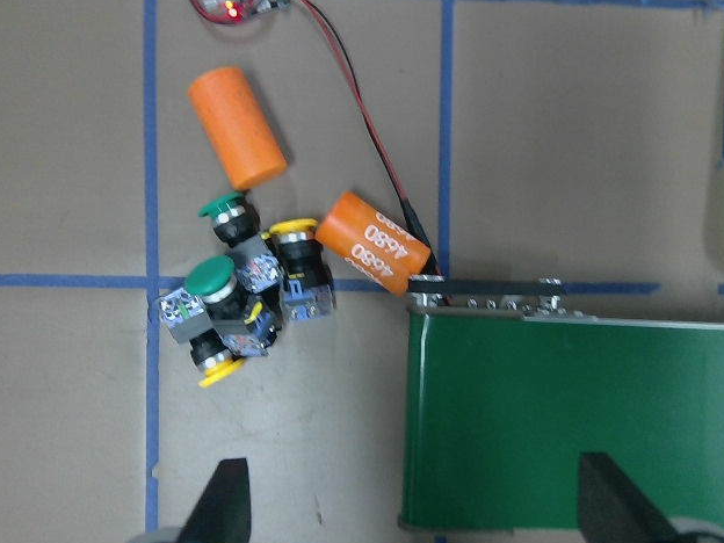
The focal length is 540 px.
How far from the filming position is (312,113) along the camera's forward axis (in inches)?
17.40

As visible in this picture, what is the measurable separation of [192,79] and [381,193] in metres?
0.18

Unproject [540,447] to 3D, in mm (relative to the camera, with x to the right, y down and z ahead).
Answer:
(127, 125, 382)

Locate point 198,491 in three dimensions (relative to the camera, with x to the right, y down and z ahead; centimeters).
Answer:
(-13.5, 18.3, 44.7)

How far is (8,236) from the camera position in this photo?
0.43 metres

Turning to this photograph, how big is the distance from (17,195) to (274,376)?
0.25m

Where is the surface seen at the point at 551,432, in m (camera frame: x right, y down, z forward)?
(0.135, 0.115, 0.382)

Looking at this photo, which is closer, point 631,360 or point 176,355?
point 631,360

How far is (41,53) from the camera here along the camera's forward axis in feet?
1.41

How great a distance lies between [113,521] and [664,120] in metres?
0.57

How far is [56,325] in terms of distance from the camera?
43.8cm

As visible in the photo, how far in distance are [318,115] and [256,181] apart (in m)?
0.08

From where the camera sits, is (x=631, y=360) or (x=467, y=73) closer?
(x=631, y=360)

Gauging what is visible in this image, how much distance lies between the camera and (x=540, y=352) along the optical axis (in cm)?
38.0

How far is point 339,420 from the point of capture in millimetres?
450

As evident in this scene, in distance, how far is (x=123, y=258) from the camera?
1.442ft

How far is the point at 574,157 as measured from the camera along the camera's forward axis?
450mm

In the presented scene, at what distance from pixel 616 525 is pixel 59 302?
439 millimetres

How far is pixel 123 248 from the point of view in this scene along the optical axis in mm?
439

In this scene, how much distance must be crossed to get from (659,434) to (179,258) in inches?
15.42

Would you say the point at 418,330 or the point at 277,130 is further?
the point at 277,130
